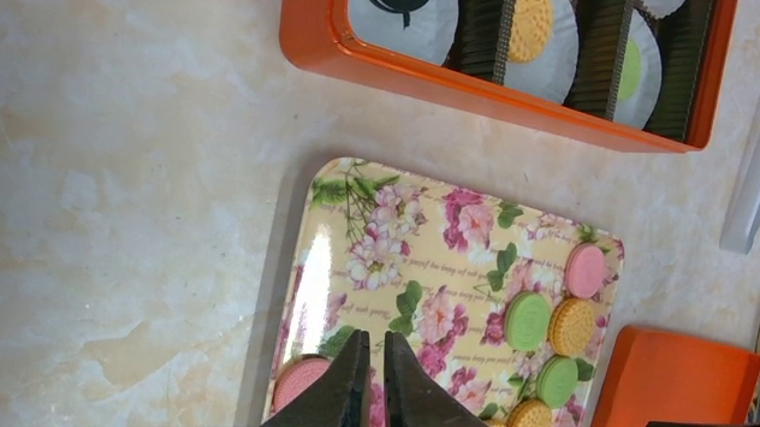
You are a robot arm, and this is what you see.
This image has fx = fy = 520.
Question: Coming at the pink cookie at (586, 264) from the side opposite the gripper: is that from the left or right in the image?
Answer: right

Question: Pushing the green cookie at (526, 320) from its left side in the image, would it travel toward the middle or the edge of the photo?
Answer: the edge

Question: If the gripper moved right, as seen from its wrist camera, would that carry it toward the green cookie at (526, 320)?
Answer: yes

